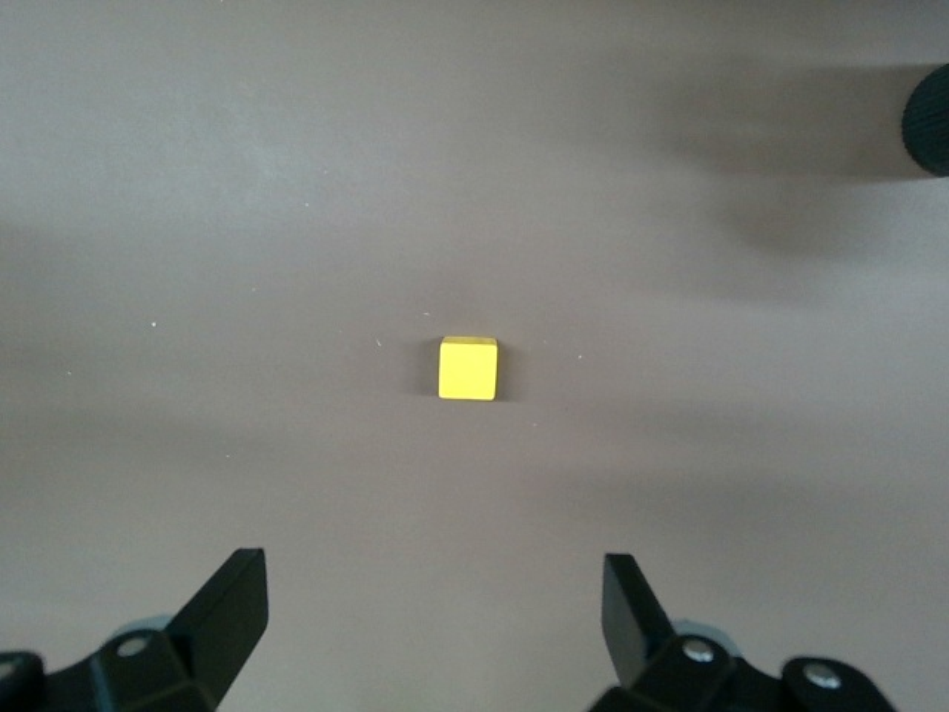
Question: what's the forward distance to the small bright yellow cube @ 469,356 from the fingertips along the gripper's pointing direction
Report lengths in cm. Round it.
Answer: 34 centimetres.

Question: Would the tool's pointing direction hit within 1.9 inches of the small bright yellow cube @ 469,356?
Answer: Yes.

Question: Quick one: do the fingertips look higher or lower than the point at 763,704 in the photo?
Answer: Higher.

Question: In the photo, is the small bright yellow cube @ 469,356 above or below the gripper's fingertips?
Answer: Above.

